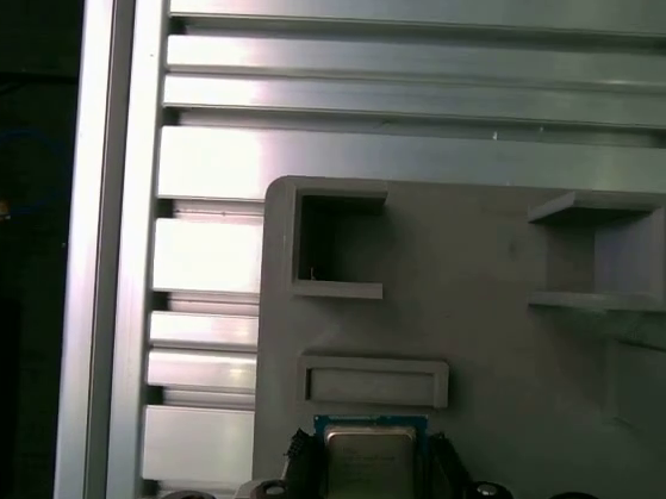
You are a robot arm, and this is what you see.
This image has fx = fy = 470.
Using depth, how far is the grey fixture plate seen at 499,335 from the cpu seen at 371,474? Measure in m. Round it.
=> Straight line: 0.08 m.
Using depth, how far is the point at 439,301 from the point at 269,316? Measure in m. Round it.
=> Straight line: 0.07 m.
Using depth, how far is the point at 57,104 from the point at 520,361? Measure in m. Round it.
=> Straight line: 1.23 m.
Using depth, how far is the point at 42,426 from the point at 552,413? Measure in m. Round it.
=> Straight line: 1.19 m.
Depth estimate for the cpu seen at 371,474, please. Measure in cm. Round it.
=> Close to 14 cm.
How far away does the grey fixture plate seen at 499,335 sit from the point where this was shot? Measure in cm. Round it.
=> Its depth is about 19 cm.
